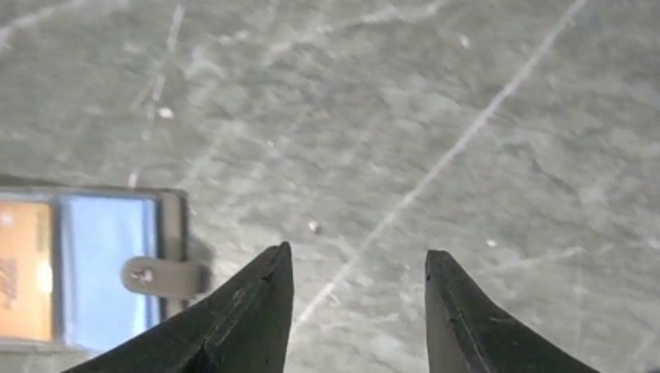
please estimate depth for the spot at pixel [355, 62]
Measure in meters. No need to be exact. 0.36 m
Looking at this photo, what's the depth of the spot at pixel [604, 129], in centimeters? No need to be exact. 33 cm
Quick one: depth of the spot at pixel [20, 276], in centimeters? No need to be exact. 42 cm
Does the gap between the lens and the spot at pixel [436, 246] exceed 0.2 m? Yep
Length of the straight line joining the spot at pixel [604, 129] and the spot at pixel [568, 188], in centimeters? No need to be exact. 4 cm
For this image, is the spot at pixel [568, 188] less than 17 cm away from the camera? Nope
